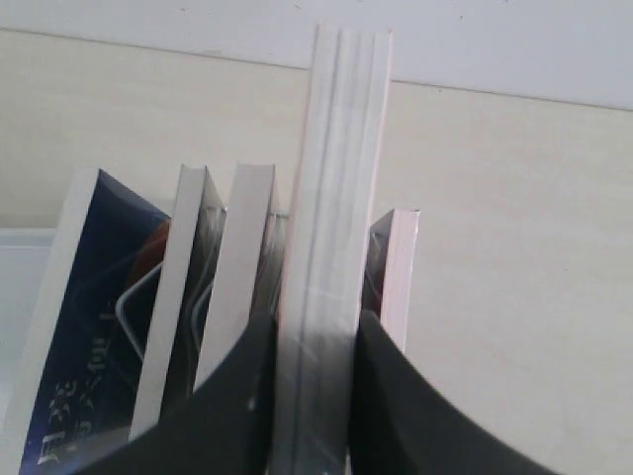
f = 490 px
I'd like the distance from the camera to the point at <250, 277>. In cm, please. Answer: I'd estimate 21.1 cm.
What's the depth to the point at <274, 207>? In cm, please. Answer: It's about 22.9 cm away.
Determine the distance from the point at <250, 277> to the point at <584, 241>. In cm, please. Answer: I get 33.8 cm.
distance from camera to the point at <479, 409>? In cm, please. Answer: About 39.4 cm.
Estimate the real-world distance between the point at <203, 451> and the point at <581, 230>. In cm, please. Answer: roughly 44.1 cm
Of the two, the point at <203, 451> and the point at <584, 241>, which one is farther back? Answer: The point at <584, 241> lies farther out.
